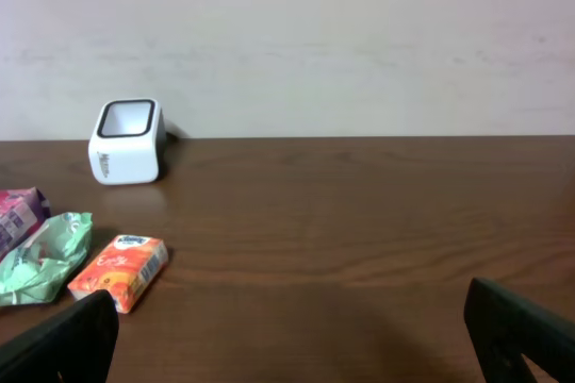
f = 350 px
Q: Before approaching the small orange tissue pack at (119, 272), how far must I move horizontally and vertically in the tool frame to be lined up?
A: It's 14.1 cm left and 11.6 cm down in the gripper's frame.
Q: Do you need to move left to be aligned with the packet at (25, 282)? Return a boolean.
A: True
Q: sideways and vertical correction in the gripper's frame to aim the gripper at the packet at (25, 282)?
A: The alignment correction needed for the packet at (25, 282) in the gripper's frame is 21.2 cm left and 11.4 cm down.
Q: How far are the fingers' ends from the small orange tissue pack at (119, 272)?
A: 24.7 cm in a straight line.
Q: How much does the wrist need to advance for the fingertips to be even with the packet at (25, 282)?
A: Around 14.9 cm forward.
